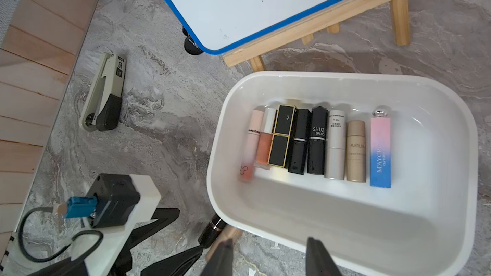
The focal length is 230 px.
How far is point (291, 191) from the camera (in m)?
0.291
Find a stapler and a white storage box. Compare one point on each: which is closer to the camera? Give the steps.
Stapler: at (101, 114), depth ≈ 43.1 cm
White storage box: at (398, 233), depth ≈ 23.0 cm
Compare the depths: 23.0 < 43.1
Closer to the camera: white storage box
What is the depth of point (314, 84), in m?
0.258
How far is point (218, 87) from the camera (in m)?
0.382
